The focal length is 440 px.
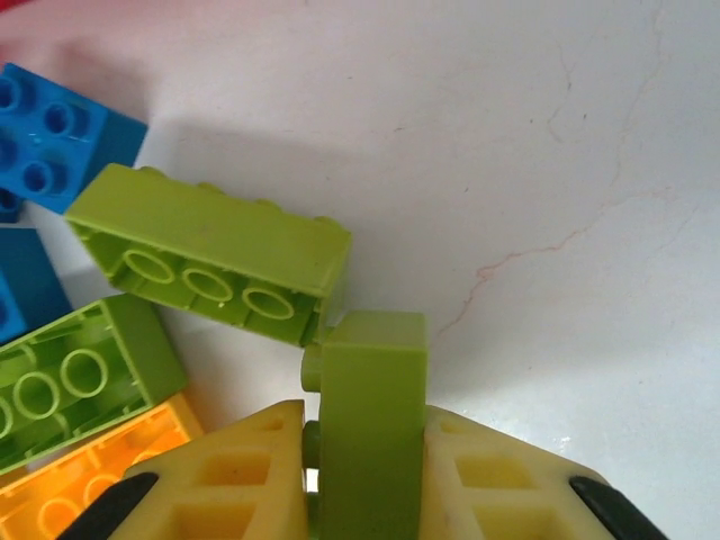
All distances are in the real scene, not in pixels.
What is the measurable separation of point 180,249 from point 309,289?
3.2cm

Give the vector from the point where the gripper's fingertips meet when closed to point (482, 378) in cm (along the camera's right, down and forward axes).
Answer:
(3.5, -0.2, 3.4)

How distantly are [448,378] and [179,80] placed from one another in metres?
0.119

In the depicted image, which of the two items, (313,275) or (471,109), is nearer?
(313,275)

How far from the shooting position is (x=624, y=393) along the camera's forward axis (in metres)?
0.124

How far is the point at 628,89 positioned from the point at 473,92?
0.136 ft

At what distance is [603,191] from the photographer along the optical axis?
0.398 feet

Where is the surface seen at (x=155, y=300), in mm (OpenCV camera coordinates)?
(-53, 8, 116)

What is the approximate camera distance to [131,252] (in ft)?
0.350

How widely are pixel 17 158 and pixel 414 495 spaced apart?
0.423 feet

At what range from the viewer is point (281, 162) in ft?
0.426

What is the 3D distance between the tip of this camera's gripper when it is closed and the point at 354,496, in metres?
0.017

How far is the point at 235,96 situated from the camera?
0.130 m

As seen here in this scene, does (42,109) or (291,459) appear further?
(42,109)

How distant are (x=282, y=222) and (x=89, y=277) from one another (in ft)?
0.243

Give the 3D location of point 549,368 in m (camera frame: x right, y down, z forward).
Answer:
(0.055, 0.028, 0.126)

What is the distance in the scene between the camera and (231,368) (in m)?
0.136

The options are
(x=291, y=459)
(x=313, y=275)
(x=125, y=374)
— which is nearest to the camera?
(x=291, y=459)

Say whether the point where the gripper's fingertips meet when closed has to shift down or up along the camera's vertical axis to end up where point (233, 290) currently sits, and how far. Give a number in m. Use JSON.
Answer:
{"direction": "up", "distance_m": 0.029}

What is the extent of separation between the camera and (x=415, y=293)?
128mm

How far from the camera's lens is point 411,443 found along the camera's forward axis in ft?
0.255

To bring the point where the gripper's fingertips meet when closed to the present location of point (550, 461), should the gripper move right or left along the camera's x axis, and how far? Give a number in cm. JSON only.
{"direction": "right", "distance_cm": 2.8}

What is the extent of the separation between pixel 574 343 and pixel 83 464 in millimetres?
141

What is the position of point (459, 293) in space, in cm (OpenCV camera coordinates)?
(2.9, 0.7, 12.7)

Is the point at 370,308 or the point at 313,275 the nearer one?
the point at 313,275

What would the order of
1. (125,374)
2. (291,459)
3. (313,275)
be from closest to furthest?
(291,459)
(313,275)
(125,374)

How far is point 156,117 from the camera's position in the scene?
132mm
